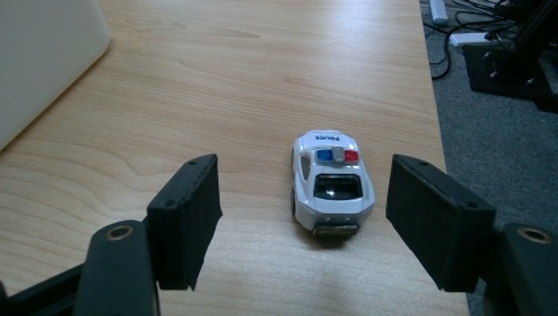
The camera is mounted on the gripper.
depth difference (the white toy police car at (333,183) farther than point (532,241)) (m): 0.081
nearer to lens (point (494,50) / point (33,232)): point (33,232)
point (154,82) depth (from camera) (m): 0.225
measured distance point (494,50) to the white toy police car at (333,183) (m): 1.476
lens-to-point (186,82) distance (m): 0.226
